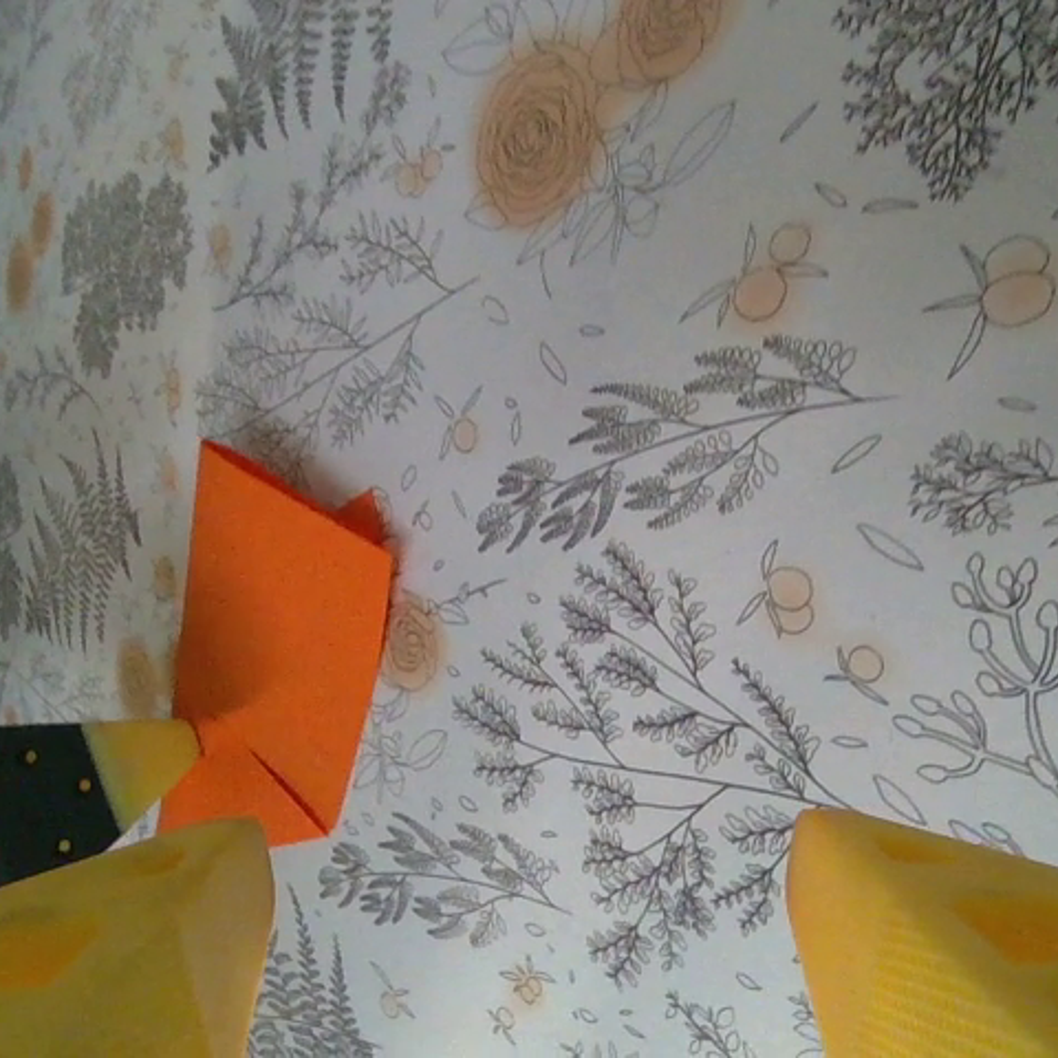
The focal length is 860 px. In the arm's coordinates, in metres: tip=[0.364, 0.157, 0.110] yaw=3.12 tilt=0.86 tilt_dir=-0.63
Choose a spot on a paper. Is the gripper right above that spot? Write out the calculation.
Paper: pixel (289, 578)
Going straight down, the gripper lands at: (875, 713)
Offset right in the picture ≈ -0.182 m
Offset up in the picture ≈ 0.023 m
Picture right, in the arm's axes = (cos(yaw), sin(yaw)) = (cos(3.12), sin(3.12)) = (-1.000, 0.022)
Picture up, in the arm's axes = (-sin(yaw), cos(yaw)) = (-0.022, -1.000)
Move = offset right * picture right + offset up * picture up = -0.182 * (-1.000, 0.022) + 0.023 * (-0.022, -1.000) = (0.181, -0.027) m
Target = tip + move = (0.364, 0.157) + (0.181, -0.027) = (0.545, 0.130) m
Length of the move = sqrt(0.181^2 + (-0.027)^2) = 0.183 m
Lined up (within 0.02 m)? 0.183 >= 0.02, so no
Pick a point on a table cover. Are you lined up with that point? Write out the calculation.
Table cover: pixel (757, 347)
Going straight down, the gripper lands at: (875, 713)
Offset right in the picture ≈ -0.021 m
Offset up in the picture ≈ 0.073 m
Picture right, in the arm's axes = (cos(yaw), sin(yaw)) = (cos(3.12), sin(3.12)) = (-1.000, 0.022)
Picture up, in the arm's axes = (-sin(yaw), cos(yaw)) = (-0.022, -1.000)
Move = offset right * picture right + offset up * picture up = -0.021 * (-1.000, 0.022) + 0.073 * (-0.022, -1.000) = (0.019, -0.073) m
Target = tip + move = (0.364, 0.157) + (0.019, -0.073) = (0.383, 0.084) m
Length of the move = sqrt(0.019^2 + (-0.073)^2) = 0.075 m
Lined up (within 0.02 m)? 0.075 >= 0.02, so no
